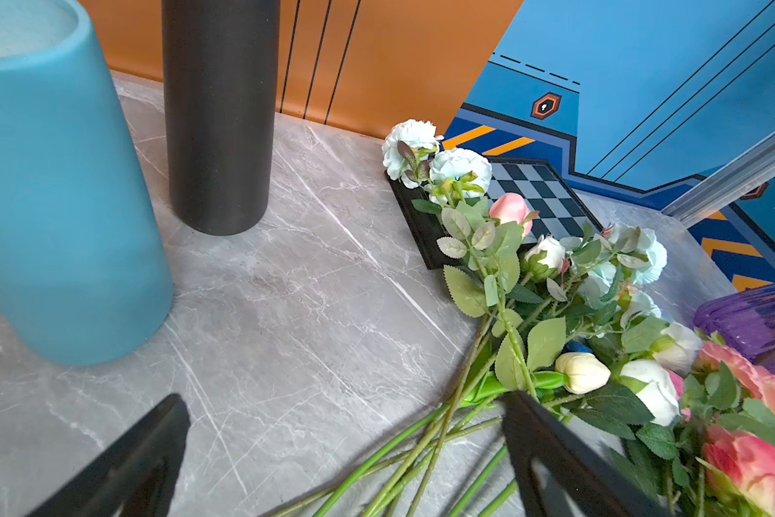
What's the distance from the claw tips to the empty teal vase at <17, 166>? roughly 14.3 cm
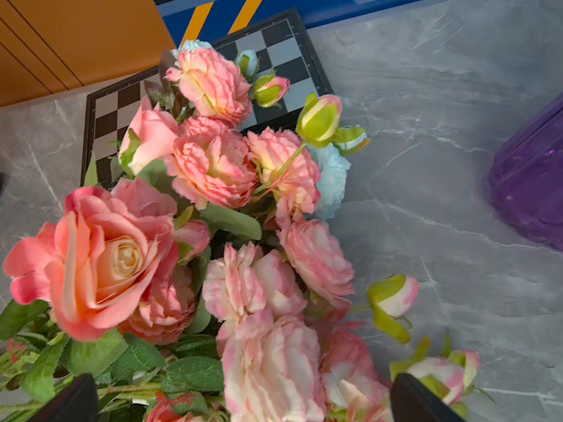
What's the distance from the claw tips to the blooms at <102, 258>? roughly 9.7 cm
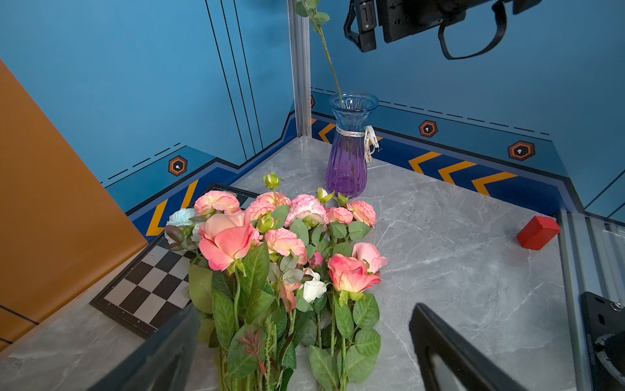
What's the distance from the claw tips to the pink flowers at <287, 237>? roughly 22.2 cm
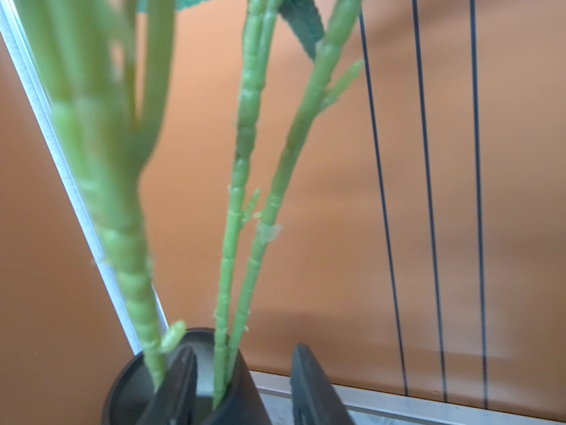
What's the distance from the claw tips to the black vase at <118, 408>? roughly 10.1 cm
